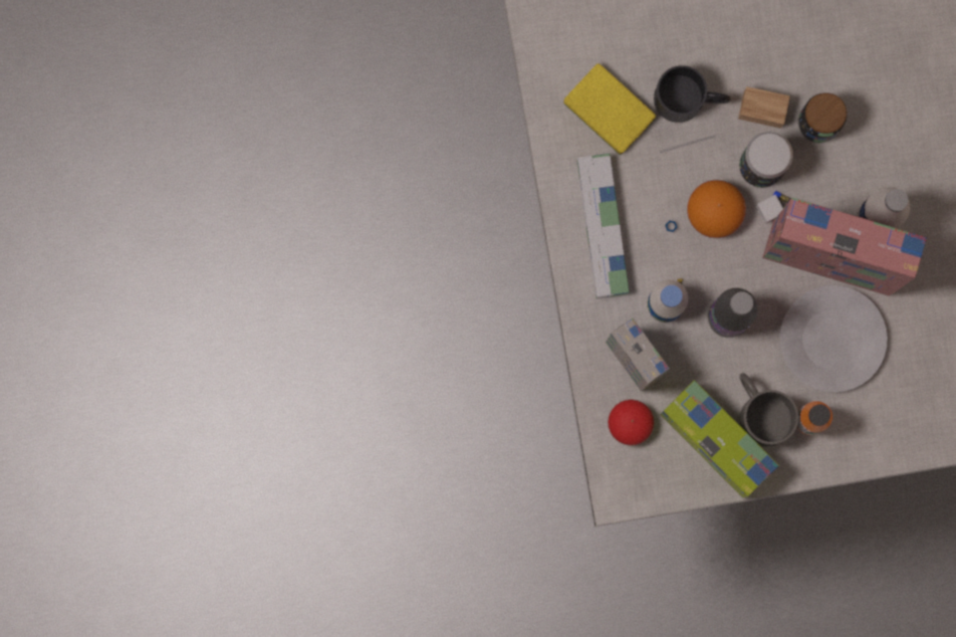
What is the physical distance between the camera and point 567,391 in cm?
559.5

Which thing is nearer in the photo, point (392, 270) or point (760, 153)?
point (760, 153)

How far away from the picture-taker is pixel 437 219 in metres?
5.618

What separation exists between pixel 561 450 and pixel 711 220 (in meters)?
0.884

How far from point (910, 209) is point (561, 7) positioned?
0.581 metres

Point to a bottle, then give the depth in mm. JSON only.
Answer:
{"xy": [814, 418], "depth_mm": 4719}

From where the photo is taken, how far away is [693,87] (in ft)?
16.031

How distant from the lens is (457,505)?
5.578 m

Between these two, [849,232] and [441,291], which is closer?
[849,232]

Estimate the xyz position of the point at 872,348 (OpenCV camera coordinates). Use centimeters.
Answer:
(56.4, 4.3, 484.9)

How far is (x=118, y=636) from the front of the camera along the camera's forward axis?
555.7 cm

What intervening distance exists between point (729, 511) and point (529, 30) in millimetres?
1059

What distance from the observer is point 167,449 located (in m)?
5.583

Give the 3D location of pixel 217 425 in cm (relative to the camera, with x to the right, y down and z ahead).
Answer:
(-42.9, 17.6, 558.7)

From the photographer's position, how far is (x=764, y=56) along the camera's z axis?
4895mm

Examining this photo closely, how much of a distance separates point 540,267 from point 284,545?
24.54 inches

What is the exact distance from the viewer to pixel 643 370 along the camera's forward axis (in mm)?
4678

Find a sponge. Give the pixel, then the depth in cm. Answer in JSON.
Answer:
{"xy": [608, 108], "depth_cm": 485.4}
